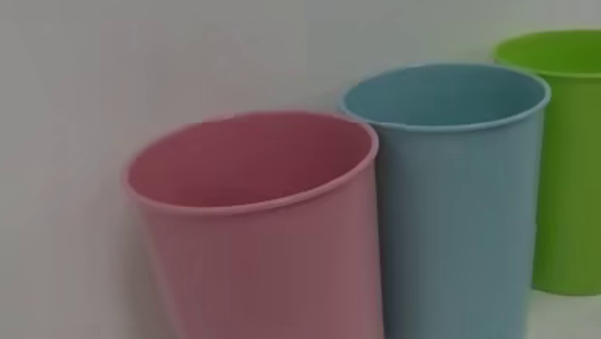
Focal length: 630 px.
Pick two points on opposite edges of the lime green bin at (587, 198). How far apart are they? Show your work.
Physical size ≈ 26.6 cm
Edges: (587, 31), (587, 293)
Apparent size = 293 − 31 = 262 px
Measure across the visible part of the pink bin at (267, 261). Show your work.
Physical size ≈ 14.5 cm
Edges: (166, 297), (379, 290)
Apparent size = √((379 − 166)² + (297 − 290)²) = 213 px
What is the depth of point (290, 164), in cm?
49.2
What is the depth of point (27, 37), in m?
0.40
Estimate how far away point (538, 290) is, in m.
0.63
